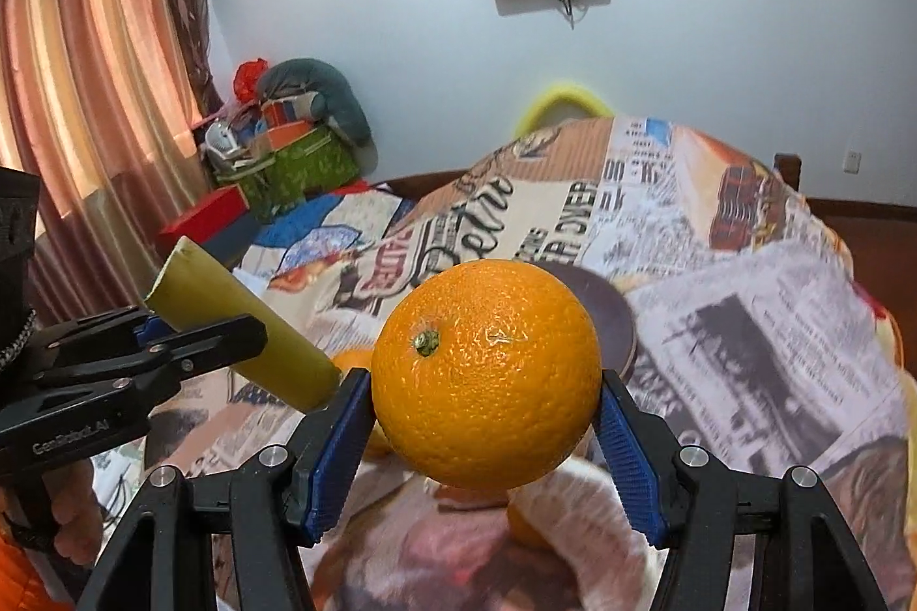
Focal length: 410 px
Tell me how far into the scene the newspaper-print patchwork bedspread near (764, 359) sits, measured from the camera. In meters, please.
0.264 meters
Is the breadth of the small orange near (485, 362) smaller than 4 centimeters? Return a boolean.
false
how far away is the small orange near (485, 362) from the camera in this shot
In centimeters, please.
8.6 centimeters
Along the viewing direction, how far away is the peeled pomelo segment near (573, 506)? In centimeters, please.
17.4 centimeters
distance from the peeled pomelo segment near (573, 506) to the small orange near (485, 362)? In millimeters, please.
138 millimeters
